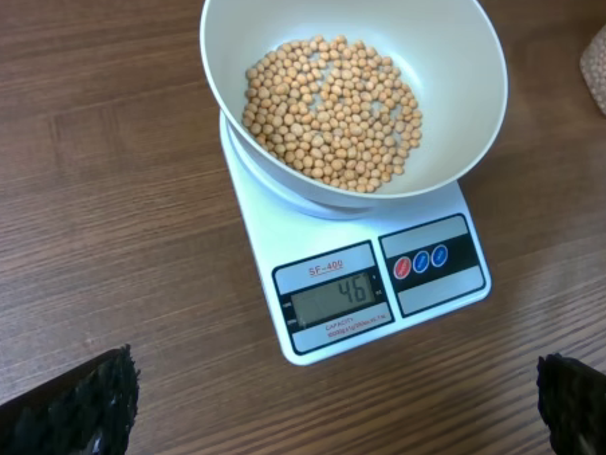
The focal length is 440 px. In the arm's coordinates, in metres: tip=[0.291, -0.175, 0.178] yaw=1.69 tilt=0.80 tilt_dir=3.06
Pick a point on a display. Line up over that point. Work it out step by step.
Display: pixel (345, 294)
Spot straight below the gripper: (283, 369)
Gap right in the picture ≈ 0.035 m
Gap up in the picture ≈ 0.045 m
Picture right, in the arm's axes = (cos(yaw), sin(yaw)) = (cos(1.69), sin(1.69)) = (-0.119, 0.993)
Picture up, in the arm's axes = (-sin(yaw), cos(yaw)) = (-0.993, -0.119)
Move = gap right × picture right + gap up × picture up = 0.035 × (-0.119, 0.993) + 0.045 × (-0.993, -0.119) = (-0.049, 0.029) m
New position = tip + move = (0.291, -0.175) + (-0.049, 0.029) = (0.242, -0.146) m
Distance to move = √((-0.049)² + 0.029²) = 0.057 m
Already lined up (within 0.02 m)? 0.057 ≥ 0.02, so no
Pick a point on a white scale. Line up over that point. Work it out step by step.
White scale: pixel (366, 273)
Spot straight below the gripper: (283, 369)
Gap right in the picture ≈ 0.048 m
Gap up in the picture ≈ 0.060 m
Picture right, in the arm's axes = (cos(yaw), sin(yaw)) = (cos(1.69), sin(1.69)) = (-0.119, 0.993)
Picture up, in the arm's axes = (-sin(yaw), cos(yaw)) = (-0.993, -0.119)
Move = gap right × picture right + gap up × picture up = 0.048 × (-0.119, 0.993) + 0.060 × (-0.993, -0.119) = (-0.065, 0.041) m
New position = tip + move = (0.291, -0.175) + (-0.065, 0.041) = (0.226, -0.134) m
Distance to move = √((-0.065)² + 0.041²) = 0.077 m
Already lined up (within 0.02 m)? 0.077 ≥ 0.02, so no
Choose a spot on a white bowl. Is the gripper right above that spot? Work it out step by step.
White bowl: pixel (417, 18)
Spot straight below the gripper: (283, 369)
Gap right in the picture ≈ 0.069 m
Gap up in the picture ≈ 0.218 m
Picture right, in the arm's axes = (cos(yaw), sin(yaw)) = (cos(1.69), sin(1.69)) = (-0.119, 0.993)
Picture up, in the arm's axes = (-sin(yaw), cos(yaw)) = (-0.993, -0.119)
Move = gap right × picture right + gap up × picture up = 0.069 × (-0.119, 0.993) + 0.218 × (-0.993, -0.119) = (-0.225, 0.043) m
New position = tip + move = (0.291, -0.175) + (-0.225, 0.043) = (0.066, -0.132) m
Distance to move = √((-0.225)² + 0.043²) = 0.229 m
Lined up (within 0.02 m)? 0.229 ≥ 0.02, so no
